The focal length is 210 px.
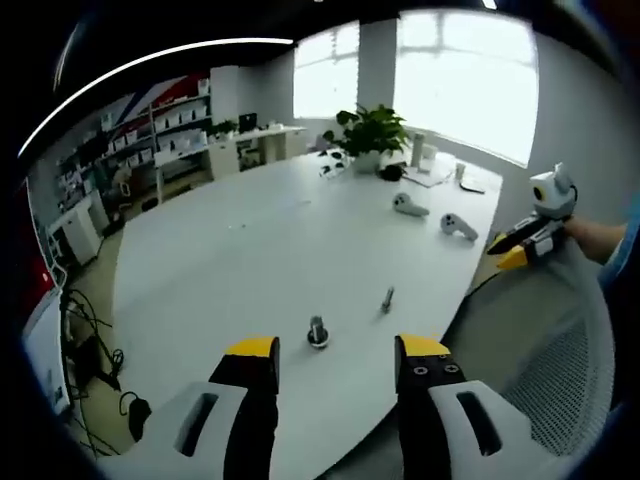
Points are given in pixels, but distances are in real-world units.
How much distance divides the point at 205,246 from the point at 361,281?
1.453ft

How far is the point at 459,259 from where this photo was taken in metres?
0.495

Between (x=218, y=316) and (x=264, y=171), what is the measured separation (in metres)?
0.893

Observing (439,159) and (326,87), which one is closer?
(439,159)

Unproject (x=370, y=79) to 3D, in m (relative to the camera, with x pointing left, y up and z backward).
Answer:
(-0.487, 2.150, -2.145)

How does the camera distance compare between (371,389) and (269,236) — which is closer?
(371,389)

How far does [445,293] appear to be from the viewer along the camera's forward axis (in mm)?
405

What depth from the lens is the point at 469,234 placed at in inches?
21.85

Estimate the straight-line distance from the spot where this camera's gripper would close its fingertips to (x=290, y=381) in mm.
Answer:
225

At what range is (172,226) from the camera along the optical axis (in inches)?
24.60

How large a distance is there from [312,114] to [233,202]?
3348 millimetres

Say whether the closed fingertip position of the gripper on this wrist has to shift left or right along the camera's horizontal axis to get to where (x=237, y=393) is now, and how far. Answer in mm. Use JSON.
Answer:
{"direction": "left", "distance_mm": 32}

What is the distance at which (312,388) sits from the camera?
0.261 metres

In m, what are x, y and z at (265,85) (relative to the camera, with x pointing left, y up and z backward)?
(1.625, 3.763, -3.836)

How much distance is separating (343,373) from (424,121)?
8.546 feet

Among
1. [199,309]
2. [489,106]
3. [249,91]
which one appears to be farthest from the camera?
[249,91]

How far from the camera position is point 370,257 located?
50.3cm

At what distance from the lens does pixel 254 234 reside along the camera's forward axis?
0.577 m

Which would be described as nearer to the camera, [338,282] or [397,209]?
[338,282]

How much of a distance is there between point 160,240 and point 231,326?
0.490 m

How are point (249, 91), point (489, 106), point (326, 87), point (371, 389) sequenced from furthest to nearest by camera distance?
point (249, 91)
point (326, 87)
point (489, 106)
point (371, 389)

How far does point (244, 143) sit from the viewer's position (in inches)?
156.89

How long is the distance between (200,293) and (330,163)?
988 mm

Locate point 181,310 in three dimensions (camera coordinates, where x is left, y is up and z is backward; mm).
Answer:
(327, -145, -352)

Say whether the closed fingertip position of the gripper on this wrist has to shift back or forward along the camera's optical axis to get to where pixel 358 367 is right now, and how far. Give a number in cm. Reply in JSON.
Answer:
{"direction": "forward", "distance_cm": 16.5}

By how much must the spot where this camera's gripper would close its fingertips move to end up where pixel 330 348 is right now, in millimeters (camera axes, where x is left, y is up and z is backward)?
(2, -123, -195)

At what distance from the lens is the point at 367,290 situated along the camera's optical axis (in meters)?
0.422
